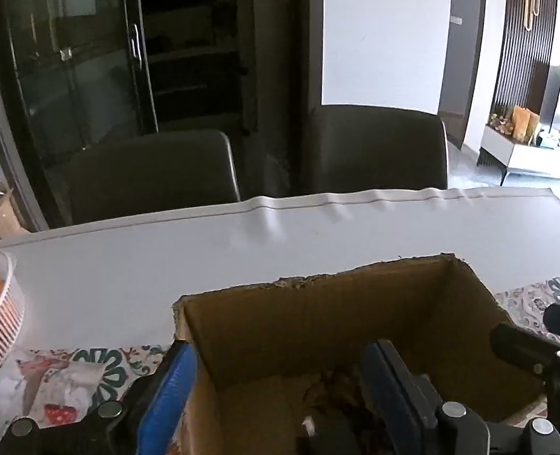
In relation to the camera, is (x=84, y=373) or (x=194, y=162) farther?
(x=194, y=162)

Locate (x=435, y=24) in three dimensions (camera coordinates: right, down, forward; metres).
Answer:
(0.686, -0.932, 1.140)

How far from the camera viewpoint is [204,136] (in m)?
0.604

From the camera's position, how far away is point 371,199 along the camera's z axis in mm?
604

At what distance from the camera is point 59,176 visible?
1.422 metres

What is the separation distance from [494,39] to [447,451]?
118.28 inches

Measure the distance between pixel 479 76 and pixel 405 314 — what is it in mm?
2914

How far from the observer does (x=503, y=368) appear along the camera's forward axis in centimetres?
19.3

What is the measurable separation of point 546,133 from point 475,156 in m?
0.754

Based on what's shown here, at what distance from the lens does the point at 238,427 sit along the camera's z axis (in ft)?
0.886

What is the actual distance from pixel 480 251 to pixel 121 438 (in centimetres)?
57.0

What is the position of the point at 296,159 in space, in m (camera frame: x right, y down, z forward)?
(0.087, -0.358, 1.700)

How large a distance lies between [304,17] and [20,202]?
1.611 m

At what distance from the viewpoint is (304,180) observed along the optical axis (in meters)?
0.824

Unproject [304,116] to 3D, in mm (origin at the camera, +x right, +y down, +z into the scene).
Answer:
(111, -522, 1465)

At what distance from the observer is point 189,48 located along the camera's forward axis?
1385 millimetres

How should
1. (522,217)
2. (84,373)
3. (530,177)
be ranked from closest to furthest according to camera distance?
(84,373)
(522,217)
(530,177)

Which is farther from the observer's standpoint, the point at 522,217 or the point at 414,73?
the point at 414,73

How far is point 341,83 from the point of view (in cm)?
128.1

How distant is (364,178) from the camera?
78.3 centimetres

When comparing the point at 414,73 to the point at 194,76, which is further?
the point at 194,76

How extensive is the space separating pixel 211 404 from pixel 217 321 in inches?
3.30

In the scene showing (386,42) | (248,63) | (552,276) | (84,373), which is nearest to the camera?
(84,373)
